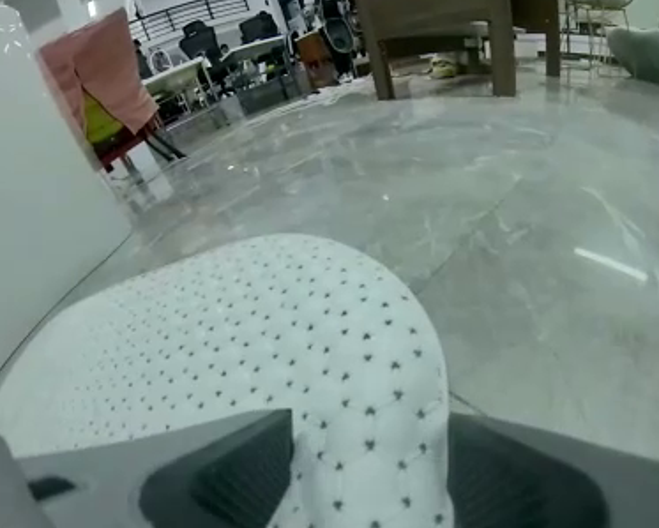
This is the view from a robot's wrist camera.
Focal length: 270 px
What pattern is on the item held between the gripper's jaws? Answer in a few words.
Small dark marks on white
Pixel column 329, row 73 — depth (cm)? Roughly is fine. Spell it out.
three hundred thirty-three centimetres
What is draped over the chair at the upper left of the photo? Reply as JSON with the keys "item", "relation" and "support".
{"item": "pink cloth", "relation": "draped over", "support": "chair"}
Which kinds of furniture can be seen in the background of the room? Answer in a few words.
Chairs and desks
